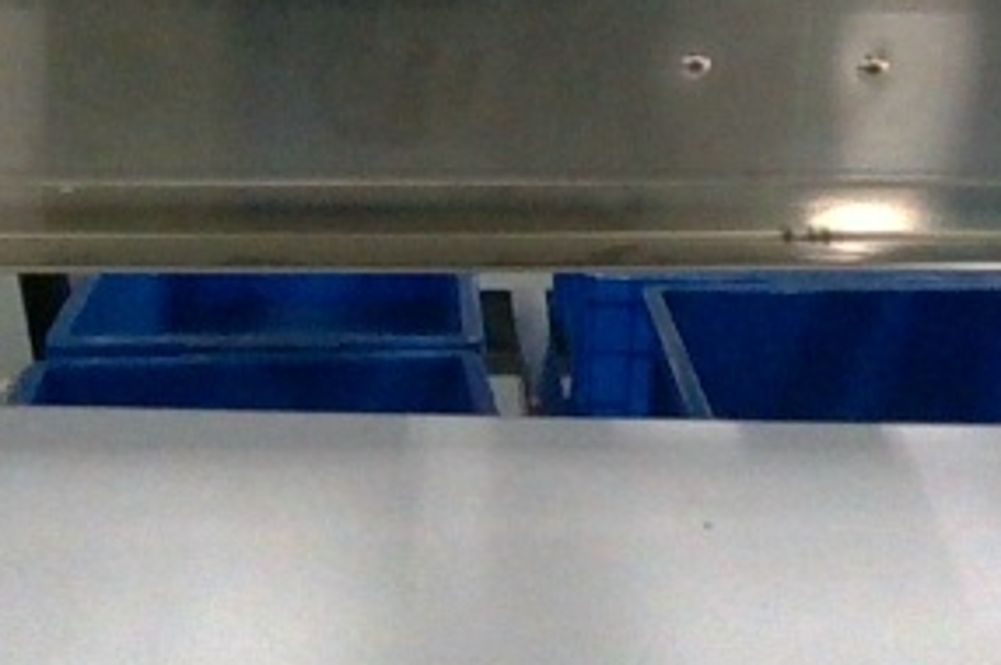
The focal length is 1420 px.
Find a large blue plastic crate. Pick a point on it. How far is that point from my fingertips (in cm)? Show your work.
Where the fingertips would meet: pixel (579, 619), depth ~ 10.0 cm
Large blue plastic crate: pixel (435, 386), depth ~ 109.6 cm
Ahead = object depth - fingertip depth = 109.6 - 10.0 = 99.6 cm
Right of the fingertips ~ -2.5 cm
Down from the fingertips ~ 4.5 cm
Distance = sqrt(ahead**2 + right**2 + down**2) = sqrt(99.6**2 + (-2.5)**2 + 4.5**2) = 99.7 cm
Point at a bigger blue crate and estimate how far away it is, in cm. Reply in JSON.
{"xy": [124, 309], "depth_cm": 130.0}
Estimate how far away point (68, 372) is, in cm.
108.0
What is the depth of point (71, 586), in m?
0.48
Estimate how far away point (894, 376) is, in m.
1.27
